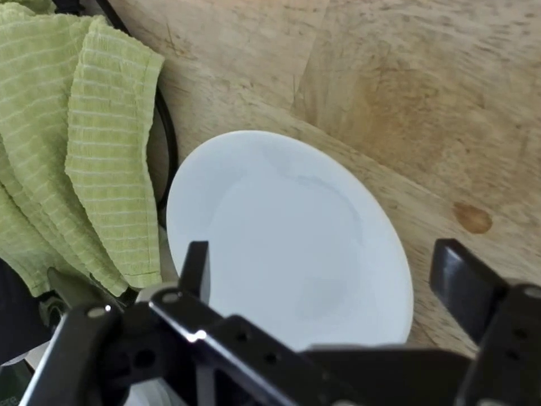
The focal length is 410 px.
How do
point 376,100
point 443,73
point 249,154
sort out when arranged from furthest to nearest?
point 249,154 > point 376,100 > point 443,73

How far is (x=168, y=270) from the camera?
1.154 feet

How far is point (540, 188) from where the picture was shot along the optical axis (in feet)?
0.60

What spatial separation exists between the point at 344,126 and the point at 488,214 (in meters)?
0.08

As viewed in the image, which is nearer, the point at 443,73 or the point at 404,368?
the point at 404,368

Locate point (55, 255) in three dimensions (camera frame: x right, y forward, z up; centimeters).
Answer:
(-20.5, 38.2, -5.0)

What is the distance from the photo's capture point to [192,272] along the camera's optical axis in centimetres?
12.9

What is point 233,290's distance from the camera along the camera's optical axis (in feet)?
0.97

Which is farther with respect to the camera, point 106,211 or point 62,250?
point 62,250

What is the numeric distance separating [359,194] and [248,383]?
0.14m

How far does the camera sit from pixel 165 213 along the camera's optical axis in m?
0.32

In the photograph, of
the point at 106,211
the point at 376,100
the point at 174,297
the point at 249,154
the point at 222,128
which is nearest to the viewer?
the point at 174,297

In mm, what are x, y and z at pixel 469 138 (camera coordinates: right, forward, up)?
(88, 190, 28)

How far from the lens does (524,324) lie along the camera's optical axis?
9.8 cm

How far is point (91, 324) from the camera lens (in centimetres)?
9.9

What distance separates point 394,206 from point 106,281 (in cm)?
24.9

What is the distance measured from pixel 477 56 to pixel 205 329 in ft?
0.52

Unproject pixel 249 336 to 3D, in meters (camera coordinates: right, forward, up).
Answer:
(-0.005, 0.091, -0.030)

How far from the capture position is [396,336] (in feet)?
0.73

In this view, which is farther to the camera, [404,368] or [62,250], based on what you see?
[62,250]

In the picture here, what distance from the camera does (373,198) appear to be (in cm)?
20.4

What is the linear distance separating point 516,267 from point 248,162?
144 millimetres

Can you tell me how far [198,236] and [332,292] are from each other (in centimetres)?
10.1
